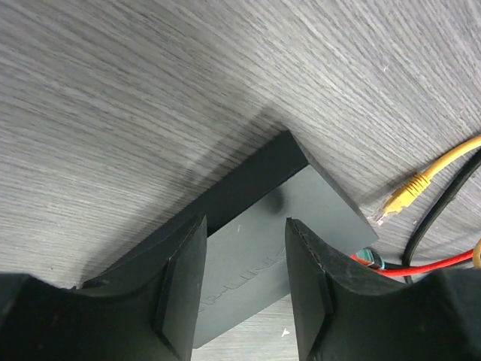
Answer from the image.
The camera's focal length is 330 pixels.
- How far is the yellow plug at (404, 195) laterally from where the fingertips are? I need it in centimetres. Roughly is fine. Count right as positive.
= 10
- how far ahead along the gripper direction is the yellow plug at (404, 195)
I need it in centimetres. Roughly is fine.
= 5
